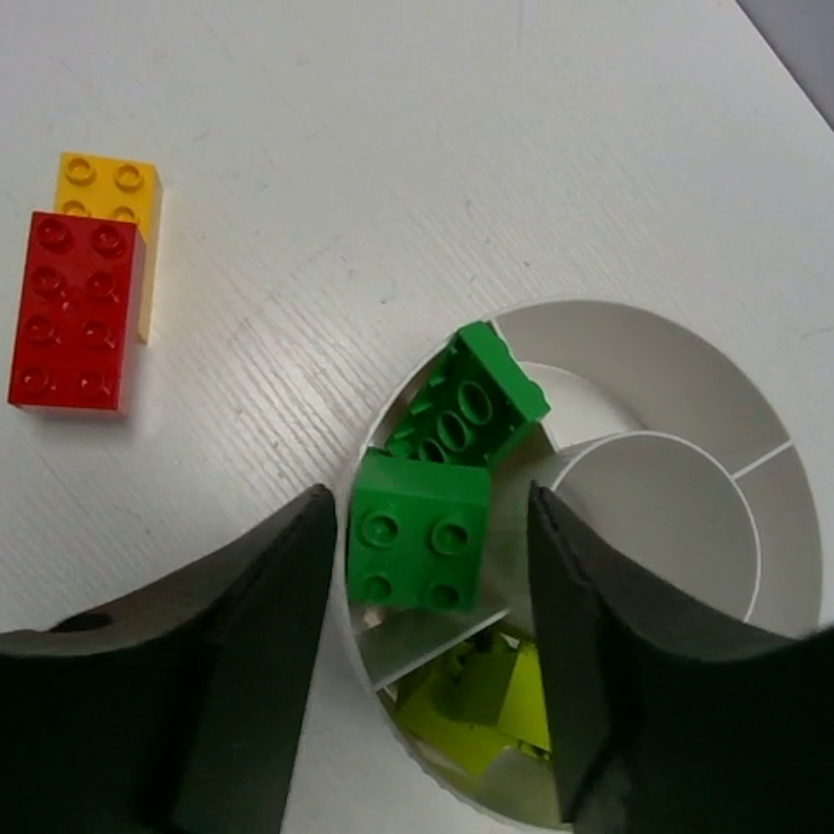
Prompt: How far forward, along the gripper's axis, is the yellow brick located at [98, 186] from the tips of the jaws in centimeters?
Response: About 13.6 centimetres

Prompt: Would you say the yellow brick located at [98, 186] is left or right of the gripper?
Response: Left

Prompt: Give me the range from the camera to the square green brick located at [417, 511]. In centimeters, please.
Response: About 15.9 centimetres

Prompt: Could you work out how far sideways the hand has to go to line up with the square green brick located at [417, 511] in centimeters?
Response: 0.3 centimetres left

